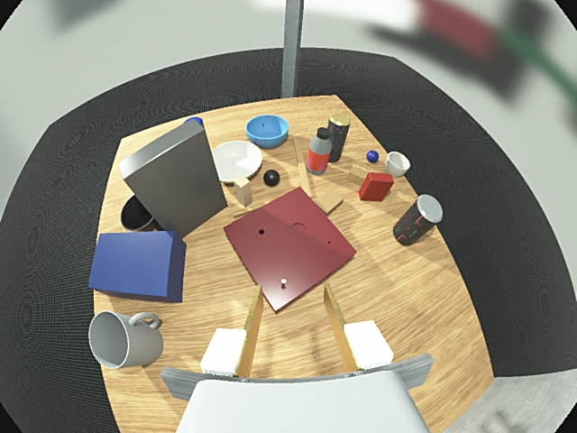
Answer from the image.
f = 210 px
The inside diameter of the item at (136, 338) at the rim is 91 mm.
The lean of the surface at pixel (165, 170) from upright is 0 degrees.
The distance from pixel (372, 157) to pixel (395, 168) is 72 mm.
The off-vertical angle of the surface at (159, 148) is 89 degrees.
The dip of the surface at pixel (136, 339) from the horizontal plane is 89 degrees.
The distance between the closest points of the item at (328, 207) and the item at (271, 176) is 98 mm.
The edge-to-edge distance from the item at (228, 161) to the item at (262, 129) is 12 mm.
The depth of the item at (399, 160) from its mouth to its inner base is 42 mm.
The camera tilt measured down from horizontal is 59 degrees.
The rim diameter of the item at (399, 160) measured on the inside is 61 mm.
